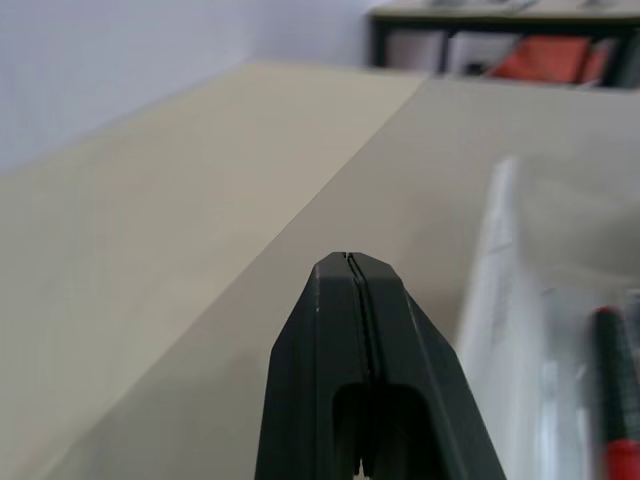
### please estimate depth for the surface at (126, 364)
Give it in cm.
21.9 centimeters

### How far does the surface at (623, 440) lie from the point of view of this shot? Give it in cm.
16.9 centimeters

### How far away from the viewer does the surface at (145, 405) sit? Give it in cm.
19.8 centimeters

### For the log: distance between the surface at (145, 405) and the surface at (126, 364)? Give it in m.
0.032 meters

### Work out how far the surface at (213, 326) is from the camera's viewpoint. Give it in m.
0.243 meters

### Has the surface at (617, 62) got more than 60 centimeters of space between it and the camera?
yes

